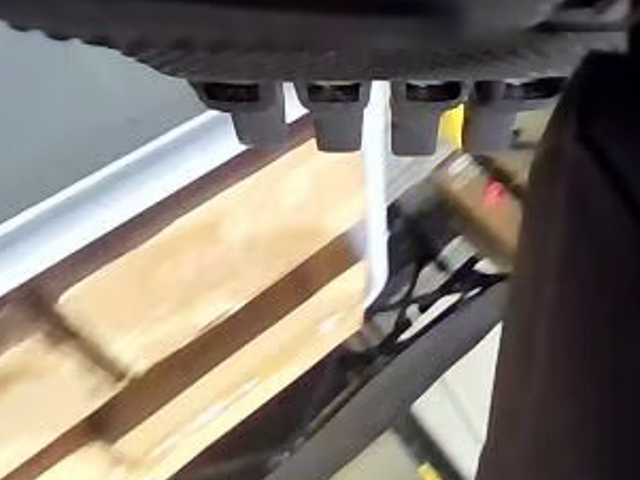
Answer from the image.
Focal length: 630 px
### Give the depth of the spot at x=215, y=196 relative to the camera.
Its depth is about 39.6 cm.

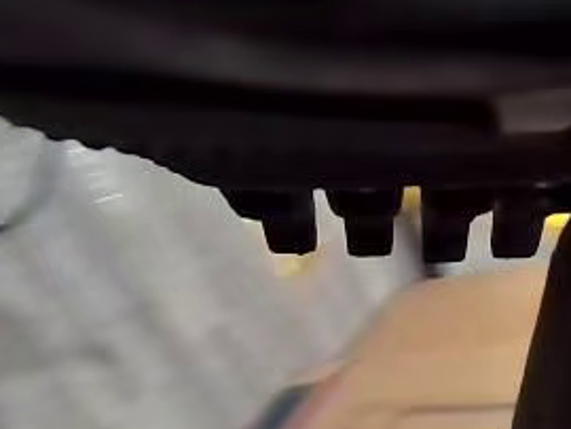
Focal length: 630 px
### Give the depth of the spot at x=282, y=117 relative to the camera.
Its depth is about 6.5 cm.

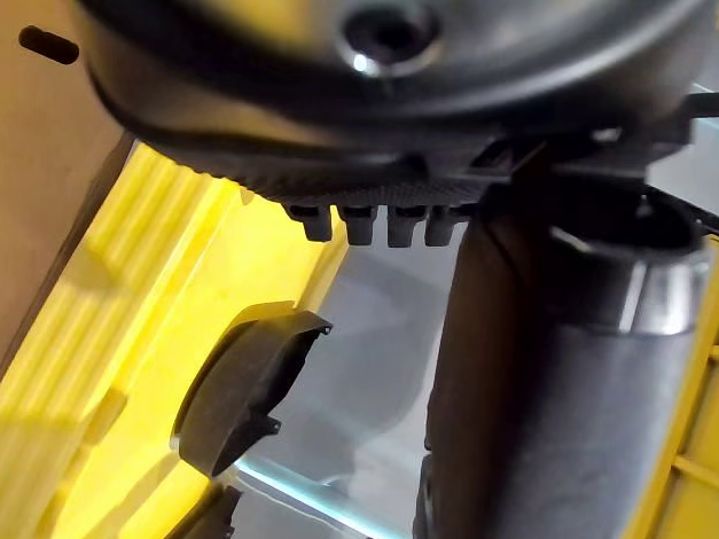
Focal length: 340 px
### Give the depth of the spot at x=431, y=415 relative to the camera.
Its depth is about 7.1 cm.

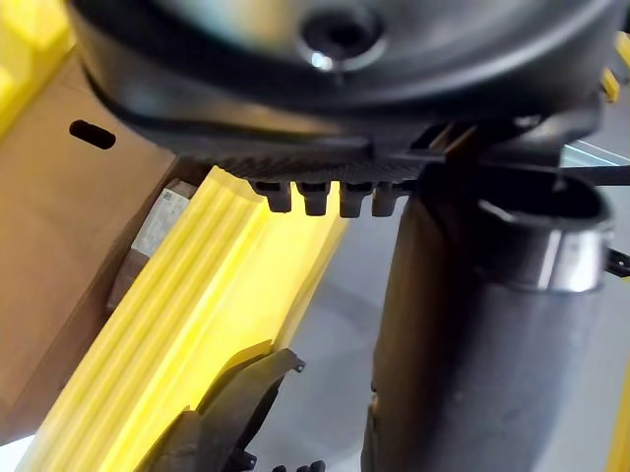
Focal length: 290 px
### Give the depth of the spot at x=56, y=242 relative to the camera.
Its depth is about 41.6 cm.

